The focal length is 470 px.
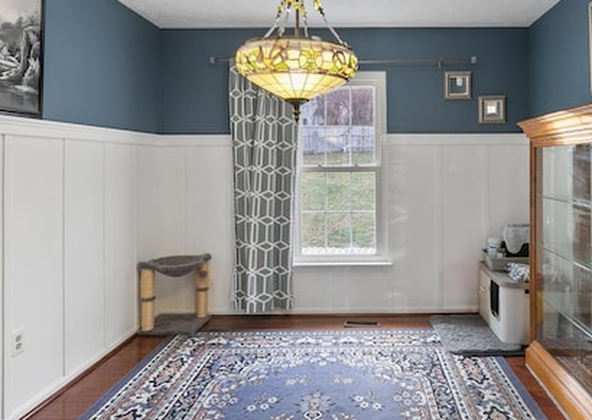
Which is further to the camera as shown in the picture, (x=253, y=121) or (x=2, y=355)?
(x=253, y=121)

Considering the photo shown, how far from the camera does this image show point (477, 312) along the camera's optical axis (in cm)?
414

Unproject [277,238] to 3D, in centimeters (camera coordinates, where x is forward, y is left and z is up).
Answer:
(422, 15, -25)

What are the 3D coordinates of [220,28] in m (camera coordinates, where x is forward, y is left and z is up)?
(4.24, 0.68, 1.65)

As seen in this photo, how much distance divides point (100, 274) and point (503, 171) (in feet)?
11.2

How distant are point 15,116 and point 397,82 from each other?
2.94 metres

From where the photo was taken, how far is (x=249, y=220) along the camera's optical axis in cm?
421

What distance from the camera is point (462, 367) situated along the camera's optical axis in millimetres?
3120

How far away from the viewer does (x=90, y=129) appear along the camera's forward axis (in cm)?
327

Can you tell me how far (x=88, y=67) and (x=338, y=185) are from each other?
219 centimetres

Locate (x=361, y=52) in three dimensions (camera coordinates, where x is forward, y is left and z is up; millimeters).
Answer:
(4158, -603, 1435)

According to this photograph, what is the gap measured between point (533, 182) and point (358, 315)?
200cm

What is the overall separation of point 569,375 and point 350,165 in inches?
94.3

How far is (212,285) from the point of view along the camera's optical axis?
14.4 ft

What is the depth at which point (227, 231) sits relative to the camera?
4330mm

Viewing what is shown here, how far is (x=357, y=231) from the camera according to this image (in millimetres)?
4285

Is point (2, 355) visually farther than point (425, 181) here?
No

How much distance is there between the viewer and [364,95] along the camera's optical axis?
13.8 feet

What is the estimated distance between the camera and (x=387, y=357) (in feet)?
10.9

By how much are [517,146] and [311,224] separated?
2.01 m

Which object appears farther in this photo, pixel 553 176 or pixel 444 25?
pixel 444 25
